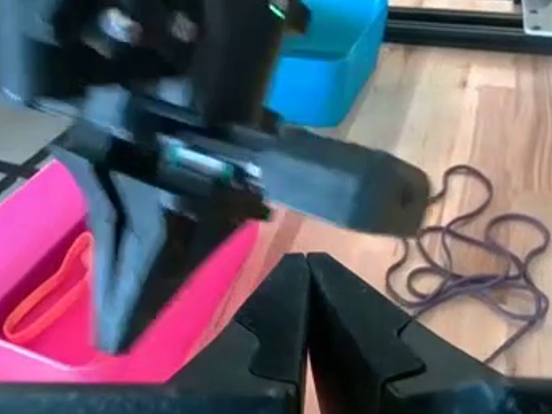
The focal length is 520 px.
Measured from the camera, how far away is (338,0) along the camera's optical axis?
1.848ft

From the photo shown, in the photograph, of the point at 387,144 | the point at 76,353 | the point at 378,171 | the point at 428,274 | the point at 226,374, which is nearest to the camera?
the point at 226,374

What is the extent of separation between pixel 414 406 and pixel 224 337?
2.6cm

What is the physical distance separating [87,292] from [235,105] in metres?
0.201

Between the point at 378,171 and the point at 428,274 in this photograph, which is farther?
the point at 428,274

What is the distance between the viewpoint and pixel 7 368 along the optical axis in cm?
22.9

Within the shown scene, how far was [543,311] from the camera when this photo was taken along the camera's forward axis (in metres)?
0.294

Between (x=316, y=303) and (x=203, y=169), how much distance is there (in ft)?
0.298

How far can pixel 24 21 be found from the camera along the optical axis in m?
0.120

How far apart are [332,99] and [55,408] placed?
0.427m

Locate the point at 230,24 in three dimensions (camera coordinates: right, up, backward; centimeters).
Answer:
(-1.4, 5.7, -16.2)

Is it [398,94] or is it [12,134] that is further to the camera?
[12,134]

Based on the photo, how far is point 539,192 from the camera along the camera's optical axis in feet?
1.237

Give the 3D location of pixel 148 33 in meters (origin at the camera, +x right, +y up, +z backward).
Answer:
(-0.034, 0.046, -0.135)

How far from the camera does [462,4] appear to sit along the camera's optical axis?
66.9cm

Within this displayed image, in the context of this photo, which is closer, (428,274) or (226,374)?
(226,374)

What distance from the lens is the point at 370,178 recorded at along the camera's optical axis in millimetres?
120

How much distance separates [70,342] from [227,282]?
0.312ft

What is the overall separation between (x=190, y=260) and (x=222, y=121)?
56 mm

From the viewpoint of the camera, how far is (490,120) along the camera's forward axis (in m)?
0.460

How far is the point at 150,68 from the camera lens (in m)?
0.146

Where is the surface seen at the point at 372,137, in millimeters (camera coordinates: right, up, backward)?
(83, 60, -449)

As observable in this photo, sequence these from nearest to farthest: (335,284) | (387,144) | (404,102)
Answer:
(335,284), (387,144), (404,102)
